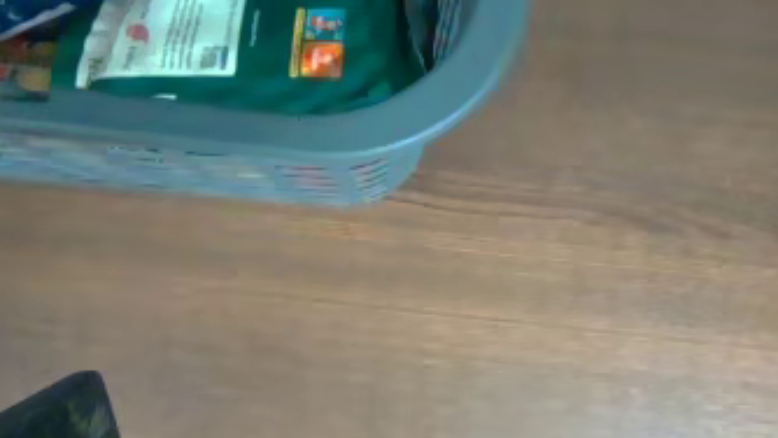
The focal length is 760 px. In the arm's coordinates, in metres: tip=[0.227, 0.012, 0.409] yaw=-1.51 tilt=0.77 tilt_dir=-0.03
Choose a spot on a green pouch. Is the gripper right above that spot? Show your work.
Green pouch: pixel (257, 24)
Spot straight below the gripper: (436, 401)
Offset right in the picture ~ -0.110 m
Offset up in the picture ~ 0.202 m
Picture right, in the arm's axes = (cos(yaw), sin(yaw)) = (cos(-1.51), sin(-1.51)) = (0.061, -0.998)
Picture up, in the arm's axes = (-sin(yaw), cos(yaw)) = (0.998, 0.061)
Move = offset right * picture right + offset up * picture up = -0.110 * (0.061, -0.998) + 0.202 * (0.998, 0.061) = (0.195, 0.122) m
Goal = tip + move = (0.227, 0.012) + (0.195, 0.122) = (0.422, 0.134) m
Distance to move = sqrt(0.195**2 + 0.122**2) = 0.230 m
Lined up (within 0.02 m)? 0.230 >= 0.02, so no
